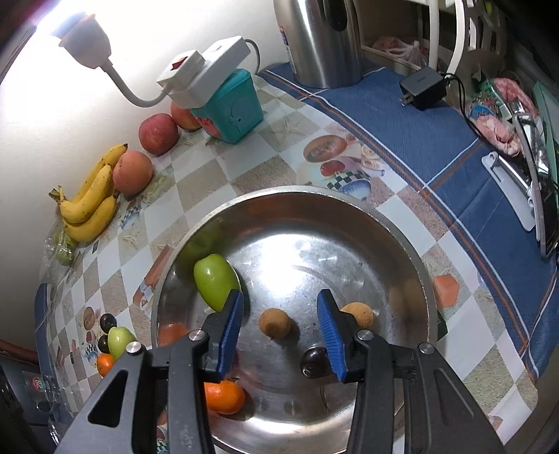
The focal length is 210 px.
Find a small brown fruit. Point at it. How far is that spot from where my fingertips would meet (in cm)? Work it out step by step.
Where the fingertips would meet: pixel (280, 299), depth ≈ 12.9 cm
Small brown fruit: pixel (274, 323), depth ≈ 14.5 cm
Ahead = object depth - fingertip depth = 14.5 - 12.9 = 1.6 cm
Right of the fingertips ≈ -0.4 cm
Down from the fingertips ≈ 2.3 cm
Distance = √(ahead² + right² + down²) = √(1.6² + (-0.4)² + 2.3²) = 2.8 cm
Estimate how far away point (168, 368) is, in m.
0.06
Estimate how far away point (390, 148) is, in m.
0.20
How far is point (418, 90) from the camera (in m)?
0.19
